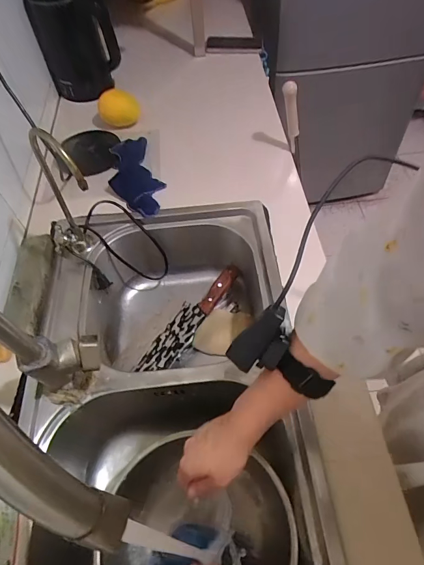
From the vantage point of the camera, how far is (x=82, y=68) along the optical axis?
853 millimetres

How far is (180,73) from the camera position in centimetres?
112.7

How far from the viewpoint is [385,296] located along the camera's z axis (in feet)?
0.935

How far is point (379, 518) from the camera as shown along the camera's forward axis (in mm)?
449

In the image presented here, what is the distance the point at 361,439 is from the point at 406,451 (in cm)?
8.0

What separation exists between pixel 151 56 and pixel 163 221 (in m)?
0.673

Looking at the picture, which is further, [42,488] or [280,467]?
[280,467]

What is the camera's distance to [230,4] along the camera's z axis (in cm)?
113.6

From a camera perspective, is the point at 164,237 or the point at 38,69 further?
the point at 38,69

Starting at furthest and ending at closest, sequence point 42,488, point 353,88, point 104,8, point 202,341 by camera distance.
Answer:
point 353,88, point 104,8, point 202,341, point 42,488

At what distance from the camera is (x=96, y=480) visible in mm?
601

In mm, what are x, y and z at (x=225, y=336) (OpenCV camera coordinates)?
(26, 105, 716)

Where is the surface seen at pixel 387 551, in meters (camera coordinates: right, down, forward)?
(0.210, 0.320, 0.429)

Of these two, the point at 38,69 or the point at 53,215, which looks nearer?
the point at 53,215

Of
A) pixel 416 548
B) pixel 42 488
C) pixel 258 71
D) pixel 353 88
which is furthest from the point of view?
pixel 353 88

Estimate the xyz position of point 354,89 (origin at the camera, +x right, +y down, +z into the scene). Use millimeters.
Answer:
(457, -617, 1183)

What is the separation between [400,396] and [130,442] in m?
0.452

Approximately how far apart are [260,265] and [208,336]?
0.555 ft

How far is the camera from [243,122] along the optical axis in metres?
1.279

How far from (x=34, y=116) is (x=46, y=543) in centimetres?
92.7

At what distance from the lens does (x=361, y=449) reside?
0.482 meters

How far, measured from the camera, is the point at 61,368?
0.465 m

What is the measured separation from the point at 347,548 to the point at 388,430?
0.710ft
